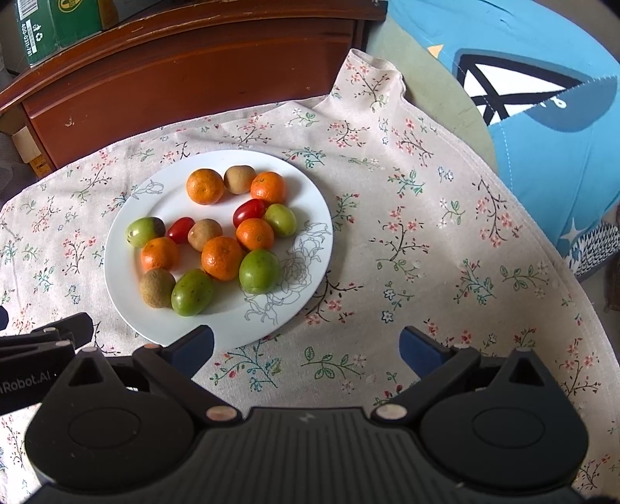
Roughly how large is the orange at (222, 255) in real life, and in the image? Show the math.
Actual span ≈ 3.2 cm
Edges: (215, 278), (228, 237)
Span in pixels = √((228 − 215)² + (278 − 237)²) = 43 px
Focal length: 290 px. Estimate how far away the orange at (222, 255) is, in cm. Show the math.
Depth = focal length × actual span ÷ span in pixels = 290 × 3.2 ÷ 43 = 21.6 cm
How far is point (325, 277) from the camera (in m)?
0.228
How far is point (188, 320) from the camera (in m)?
0.198
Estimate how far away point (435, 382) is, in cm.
6.7
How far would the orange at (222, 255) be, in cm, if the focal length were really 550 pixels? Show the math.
Depth = focal length × actual span ÷ span in pixels = 550 × 3.2 ÷ 43 = 40.9 cm
